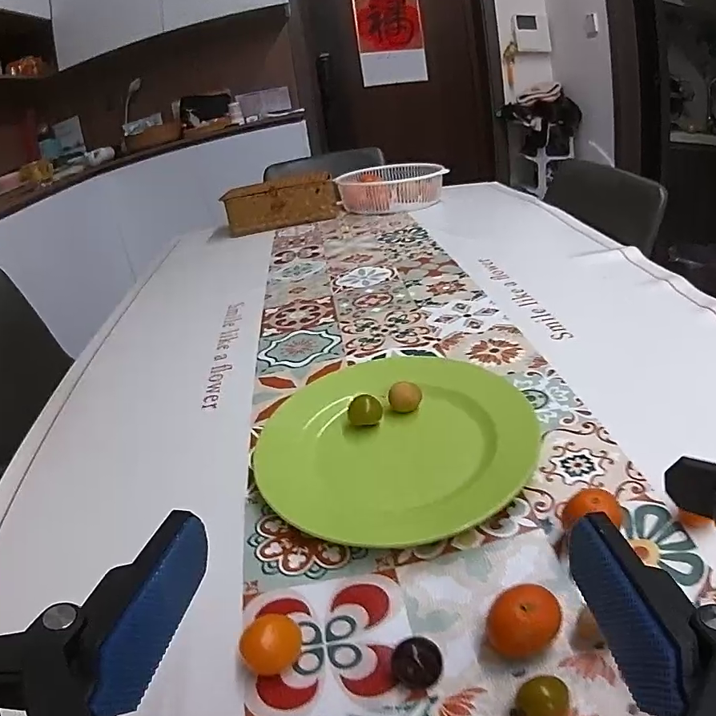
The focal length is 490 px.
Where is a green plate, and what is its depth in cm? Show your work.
Pixel: (413, 479)
Edge pixels: (257, 484), (536, 419)
Span in pixels = √((536 − 257)² + (484 − 419)²) = 286 px
Actual span ≈ 21.4 cm
Distance = focal length × actual span / span in pixels = 490 × 21.4 / 286 = 36.7 cm
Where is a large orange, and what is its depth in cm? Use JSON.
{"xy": [524, 620], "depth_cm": 21.9}
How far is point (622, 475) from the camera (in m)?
0.330
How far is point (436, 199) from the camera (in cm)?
109.0
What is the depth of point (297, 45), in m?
1.816
